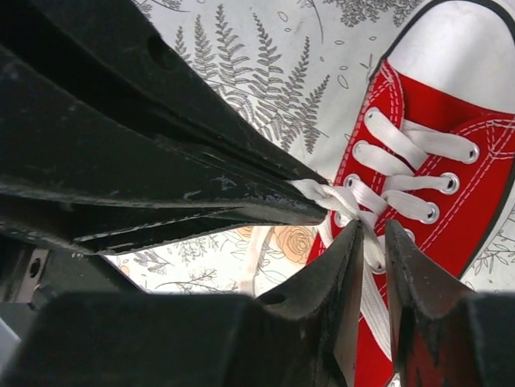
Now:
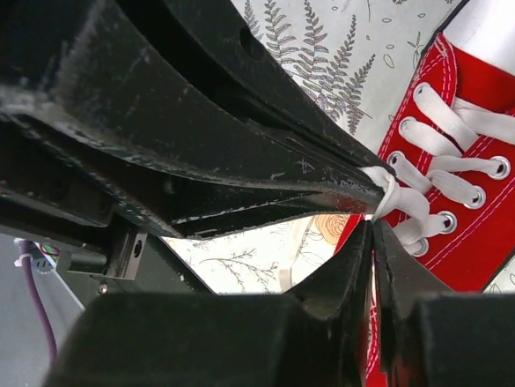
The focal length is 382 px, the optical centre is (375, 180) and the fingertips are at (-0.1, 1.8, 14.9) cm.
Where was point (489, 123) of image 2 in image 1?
[436, 143]
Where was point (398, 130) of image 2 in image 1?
[352, 154]
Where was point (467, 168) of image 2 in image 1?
[419, 186]
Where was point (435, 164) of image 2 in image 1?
[388, 184]
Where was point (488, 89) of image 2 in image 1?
[432, 111]
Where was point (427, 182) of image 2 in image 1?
[382, 202]
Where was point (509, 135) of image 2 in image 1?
[455, 152]
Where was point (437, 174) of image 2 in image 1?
[392, 194]
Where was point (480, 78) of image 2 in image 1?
[424, 101]
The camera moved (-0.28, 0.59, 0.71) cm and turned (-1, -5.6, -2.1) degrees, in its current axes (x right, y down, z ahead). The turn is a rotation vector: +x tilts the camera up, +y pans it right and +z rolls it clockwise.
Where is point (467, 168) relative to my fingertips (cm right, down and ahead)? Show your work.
Match in image 1: (419, 186)
Lens distortion: small
With the camera's turn undone = (419, 186) rotated by (1, 5.6, 2.1) degrees = (457, 182)
Shift in y = 182 - 168 = 14 px
Pixels from centre = 182 - 180 = 2 px
Depth = (focal length * move down - pixels from centre * move ahead) / shift = (382 * 0.59 - 2 * 0.71) / 14 = (225.38 - 1.42) / 14 = 223.96 / 14 = 16.0 cm
Right of the camera = (x - centre x) * depth / focal length = (467 - 375) * 16.0 / 382 = 3.9 cm
Down from the camera = (y - centre y) * depth / focal length = (168 - 180) * 16.0 / 382 = -0.5 cm
From the fingertips = (right, down, depth) - fingertips = (3.9, -0.5, 16.0) - (-0.1, 1.8, 14.9) = (4.0, -2.3, 1.1) cm
Between the fingers? no
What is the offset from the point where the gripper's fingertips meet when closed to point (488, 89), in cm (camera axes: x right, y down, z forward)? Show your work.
Match in image 1: (432, 111)
Lens distortion: small
With the camera's turn undone = (432, 111) rotated by (1, 5.6, 2.1) degrees = (474, 106)
Shift in y = 106 - 89 = 17 px
Pixels from centre = 106 - 180 = -74 px
Depth = (focal length * move down - pixels from centre * move ahead) / shift = (382 * 0.59 - (-74) * 0.71) / 17 = (225.38 - (-52.54)) / 17 = 277.92 / 17 = 16.3 cm
Right of the camera = (x - centre x) * depth / focal length = (488 - 375) * 16.3 / 382 = 4.8 cm
Down from the camera = (y - centre y) * depth / focal length = (89 - 180) * 16.3 / 382 = -3.9 cm
From the fingertips = (right, down, depth) - fingertips = (4.8, -3.9, 16.3) - (-0.1, 1.8, 14.9) = (4.9, -5.7, 1.4) cm
Between the fingers? no
